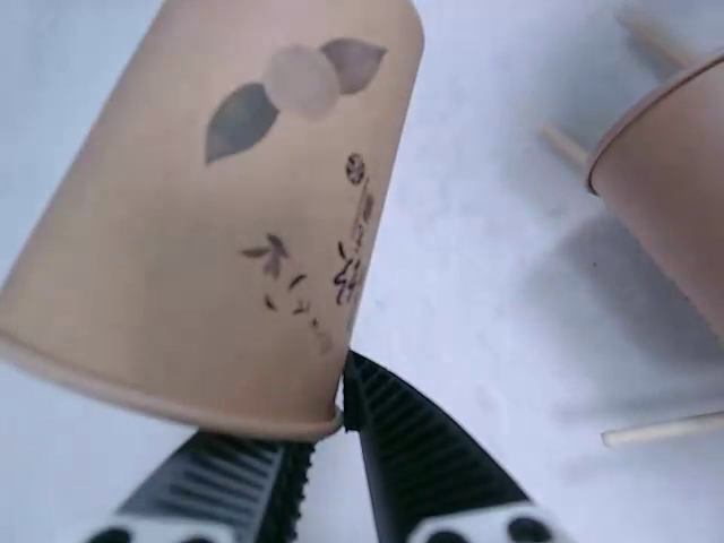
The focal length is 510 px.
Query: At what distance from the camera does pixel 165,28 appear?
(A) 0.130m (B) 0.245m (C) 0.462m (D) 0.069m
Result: (A) 0.130m
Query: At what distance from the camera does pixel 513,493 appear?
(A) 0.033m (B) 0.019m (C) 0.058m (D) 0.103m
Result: (D) 0.103m
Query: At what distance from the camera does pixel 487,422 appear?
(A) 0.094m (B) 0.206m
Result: (B) 0.206m
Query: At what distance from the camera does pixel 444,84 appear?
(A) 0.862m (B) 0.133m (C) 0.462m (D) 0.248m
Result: (D) 0.248m
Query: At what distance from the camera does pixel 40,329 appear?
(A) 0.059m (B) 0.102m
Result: (B) 0.102m
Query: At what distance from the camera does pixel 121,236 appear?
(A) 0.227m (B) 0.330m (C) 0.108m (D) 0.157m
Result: (C) 0.108m
